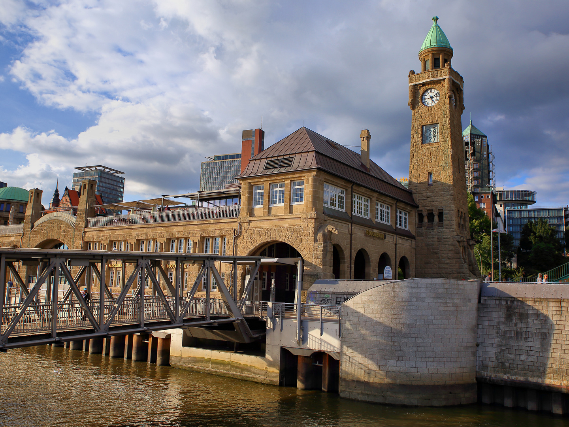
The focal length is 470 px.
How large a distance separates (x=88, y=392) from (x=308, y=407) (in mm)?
9441

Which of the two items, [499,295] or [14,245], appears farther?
[14,245]

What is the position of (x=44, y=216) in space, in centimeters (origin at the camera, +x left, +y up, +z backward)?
(2342, -25, -4572)

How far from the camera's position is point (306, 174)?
27.5m

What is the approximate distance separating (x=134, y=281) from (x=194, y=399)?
2112cm

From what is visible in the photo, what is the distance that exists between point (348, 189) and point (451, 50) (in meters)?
17.8

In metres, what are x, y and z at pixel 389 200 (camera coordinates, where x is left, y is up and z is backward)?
(-7.69, 0.97, -34.52)

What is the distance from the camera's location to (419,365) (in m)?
19.3

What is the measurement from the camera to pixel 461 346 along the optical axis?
66.2ft

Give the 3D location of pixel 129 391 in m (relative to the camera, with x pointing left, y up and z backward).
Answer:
(6.78, -7.78, -20.50)

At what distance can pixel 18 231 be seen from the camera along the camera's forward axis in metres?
48.1

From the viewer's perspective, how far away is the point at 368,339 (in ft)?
65.5

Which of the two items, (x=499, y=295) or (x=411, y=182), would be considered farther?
(x=411, y=182)

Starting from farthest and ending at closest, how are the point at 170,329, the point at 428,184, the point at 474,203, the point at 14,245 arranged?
the point at 474,203, the point at 14,245, the point at 428,184, the point at 170,329

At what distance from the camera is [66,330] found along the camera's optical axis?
15.7m

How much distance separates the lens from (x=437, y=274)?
3692 centimetres

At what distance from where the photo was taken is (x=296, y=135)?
30.6 meters

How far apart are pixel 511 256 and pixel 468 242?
115 feet

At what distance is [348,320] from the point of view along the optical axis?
20550 mm

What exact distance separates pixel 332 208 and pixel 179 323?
12.5m

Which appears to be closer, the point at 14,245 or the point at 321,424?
the point at 321,424

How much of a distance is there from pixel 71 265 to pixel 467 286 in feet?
53.8

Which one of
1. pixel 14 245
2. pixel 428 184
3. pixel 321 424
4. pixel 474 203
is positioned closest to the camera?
pixel 321 424
